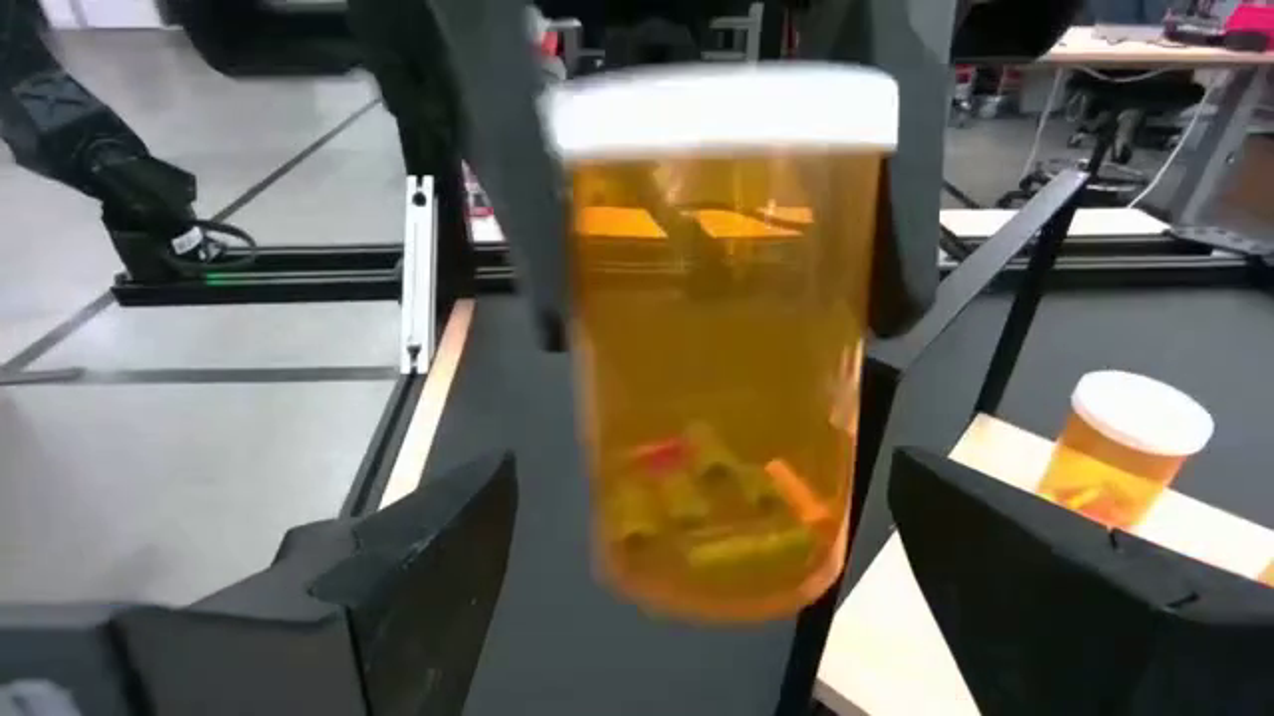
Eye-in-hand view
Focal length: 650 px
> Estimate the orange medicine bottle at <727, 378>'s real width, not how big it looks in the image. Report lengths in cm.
4 centimetres
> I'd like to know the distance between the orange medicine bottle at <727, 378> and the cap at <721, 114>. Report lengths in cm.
3 centimetres
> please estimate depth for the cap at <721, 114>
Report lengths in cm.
7 centimetres
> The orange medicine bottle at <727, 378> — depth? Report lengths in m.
0.08 metres
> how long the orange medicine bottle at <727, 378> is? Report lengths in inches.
3 inches
